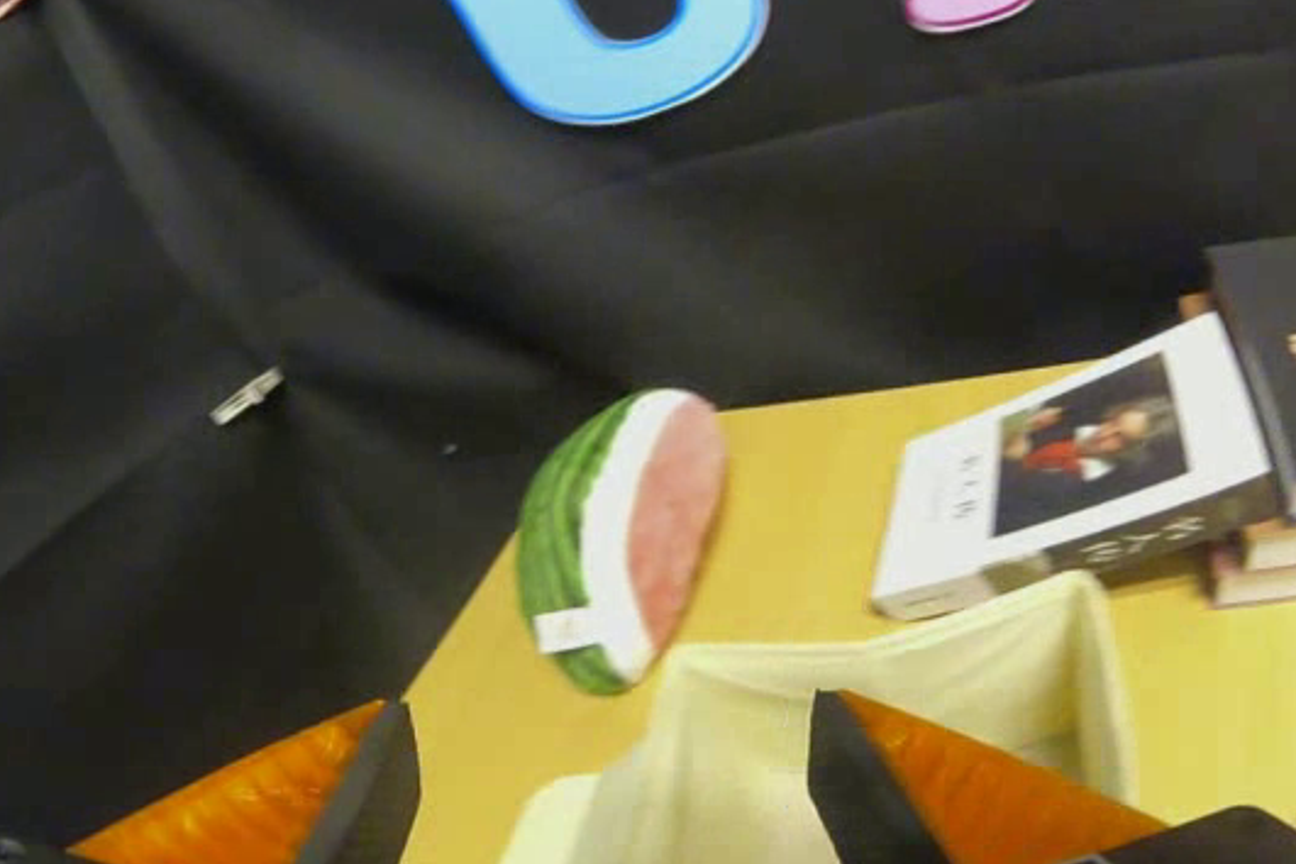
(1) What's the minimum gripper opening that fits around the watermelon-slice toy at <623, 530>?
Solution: 154 millimeters
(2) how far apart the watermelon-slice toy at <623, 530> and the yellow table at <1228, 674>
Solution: 438 millimeters
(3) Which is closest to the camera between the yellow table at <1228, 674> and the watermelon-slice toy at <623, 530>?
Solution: the yellow table
